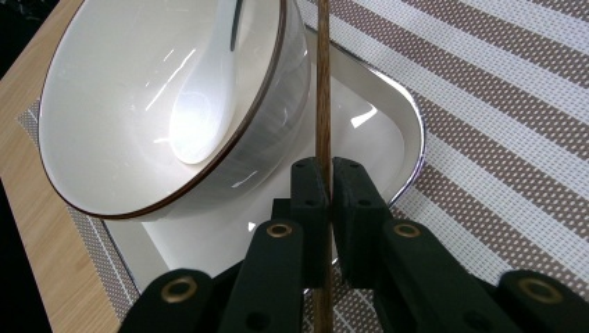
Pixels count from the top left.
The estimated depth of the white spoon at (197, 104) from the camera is 5.8 inches.
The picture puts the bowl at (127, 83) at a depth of 5.7 inches.
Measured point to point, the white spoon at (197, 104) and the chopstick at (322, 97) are 2.7 inches apart.
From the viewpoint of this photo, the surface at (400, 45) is 5.7 inches away.
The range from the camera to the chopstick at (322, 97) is 4.5 inches.
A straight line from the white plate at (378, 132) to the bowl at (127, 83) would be 4.8 inches long.
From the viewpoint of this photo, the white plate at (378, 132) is 5.4 inches away.
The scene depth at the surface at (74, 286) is 7.7 inches.
